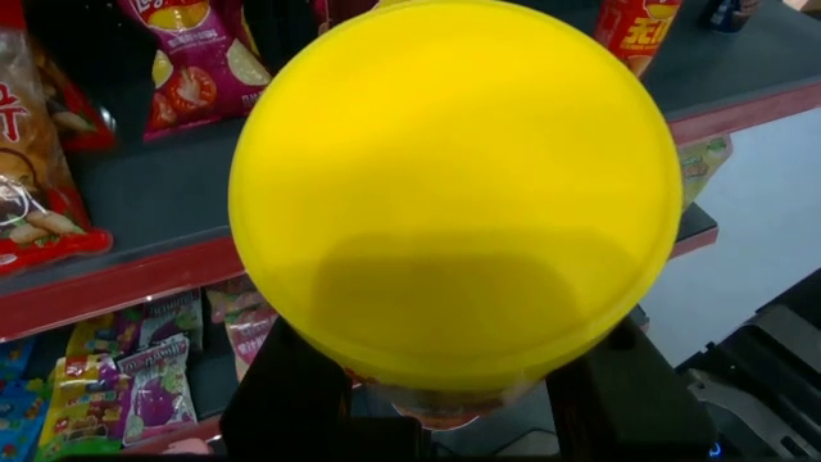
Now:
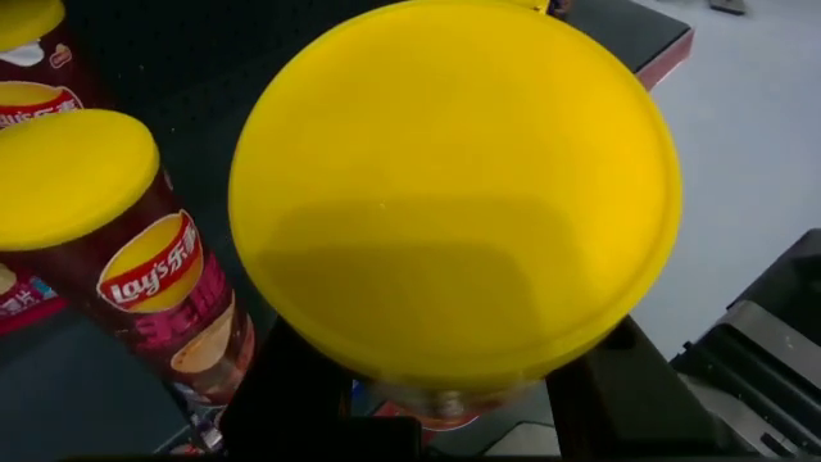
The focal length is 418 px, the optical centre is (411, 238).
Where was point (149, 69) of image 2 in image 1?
out of view
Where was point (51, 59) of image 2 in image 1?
out of view
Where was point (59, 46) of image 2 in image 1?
out of view
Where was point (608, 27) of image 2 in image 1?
[784, 39]
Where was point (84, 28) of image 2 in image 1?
out of view
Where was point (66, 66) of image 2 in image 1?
out of view
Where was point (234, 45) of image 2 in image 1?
out of view
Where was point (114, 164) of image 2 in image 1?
out of view
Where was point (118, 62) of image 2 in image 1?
out of view
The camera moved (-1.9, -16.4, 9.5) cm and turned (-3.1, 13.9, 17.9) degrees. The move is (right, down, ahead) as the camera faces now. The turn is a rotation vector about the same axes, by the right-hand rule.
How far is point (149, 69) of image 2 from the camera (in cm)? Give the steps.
Same point in image 1: out of view, so can't triangulate
Depth by eye ≈ 39.3 cm
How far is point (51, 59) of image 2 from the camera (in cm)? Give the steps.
Same point in image 1: out of view, so can't triangulate
Depth by eye ≈ 21.2 cm
